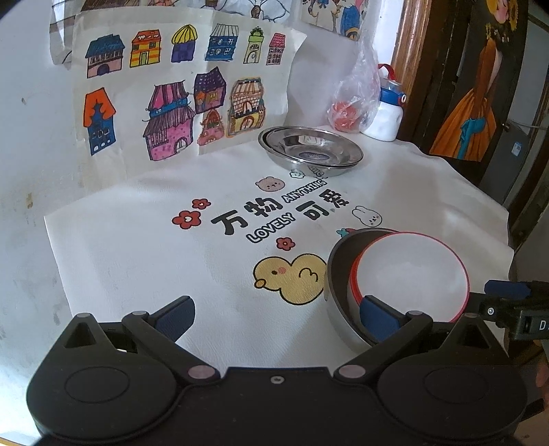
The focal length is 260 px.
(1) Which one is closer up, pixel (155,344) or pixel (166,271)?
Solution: pixel (155,344)
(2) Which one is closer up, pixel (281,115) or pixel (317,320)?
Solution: pixel (317,320)
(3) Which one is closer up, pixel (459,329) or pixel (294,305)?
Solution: pixel (459,329)
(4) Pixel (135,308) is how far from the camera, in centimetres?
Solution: 17.4
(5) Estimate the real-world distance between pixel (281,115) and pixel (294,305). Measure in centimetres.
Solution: 37.3
